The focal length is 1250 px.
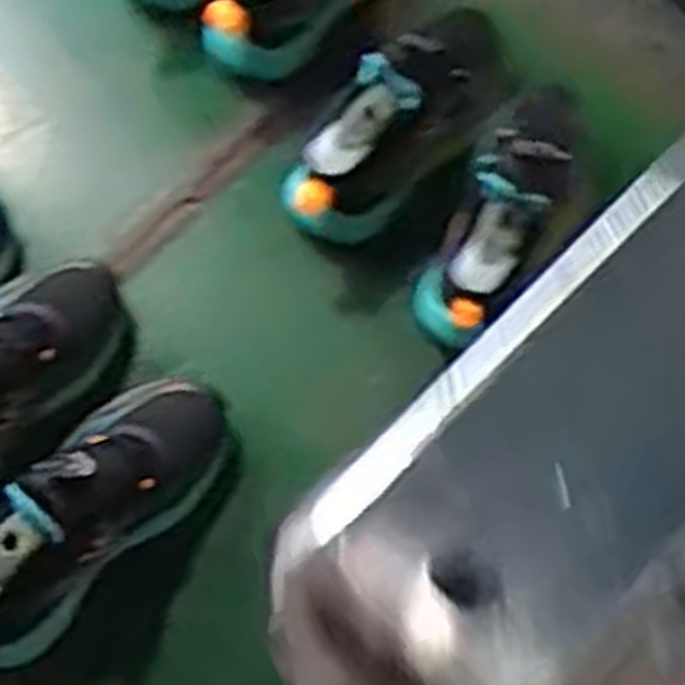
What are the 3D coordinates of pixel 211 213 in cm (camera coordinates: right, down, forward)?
(-9.8, -9.7, 93.6)

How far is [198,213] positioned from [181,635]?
0.322m

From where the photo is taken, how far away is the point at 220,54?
96.6cm

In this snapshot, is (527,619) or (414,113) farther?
(414,113)

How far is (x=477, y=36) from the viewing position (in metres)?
0.898

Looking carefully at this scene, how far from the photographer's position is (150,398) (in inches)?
33.95

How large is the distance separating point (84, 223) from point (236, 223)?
0.148 metres

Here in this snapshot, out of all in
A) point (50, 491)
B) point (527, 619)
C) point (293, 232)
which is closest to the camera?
point (527, 619)

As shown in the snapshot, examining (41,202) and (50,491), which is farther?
(41,202)

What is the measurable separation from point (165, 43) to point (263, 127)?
98mm

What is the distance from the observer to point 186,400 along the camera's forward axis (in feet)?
2.762

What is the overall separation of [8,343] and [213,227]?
0.654ft

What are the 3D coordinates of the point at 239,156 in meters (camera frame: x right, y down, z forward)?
(-0.081, -0.147, 0.985)

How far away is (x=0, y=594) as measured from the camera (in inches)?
29.42

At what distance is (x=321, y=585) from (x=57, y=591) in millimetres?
649

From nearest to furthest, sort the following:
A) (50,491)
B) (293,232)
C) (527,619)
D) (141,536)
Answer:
1. (527,619)
2. (50,491)
3. (141,536)
4. (293,232)

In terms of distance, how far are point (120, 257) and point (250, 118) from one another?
16.9 cm

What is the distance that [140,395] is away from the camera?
2.840ft

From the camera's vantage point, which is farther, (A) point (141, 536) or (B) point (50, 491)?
(A) point (141, 536)

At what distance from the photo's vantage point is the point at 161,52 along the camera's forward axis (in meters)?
0.977

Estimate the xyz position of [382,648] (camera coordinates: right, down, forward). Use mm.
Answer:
(5, 41, 167)

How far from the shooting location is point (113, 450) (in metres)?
0.809

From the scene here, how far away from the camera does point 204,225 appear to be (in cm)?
93.5
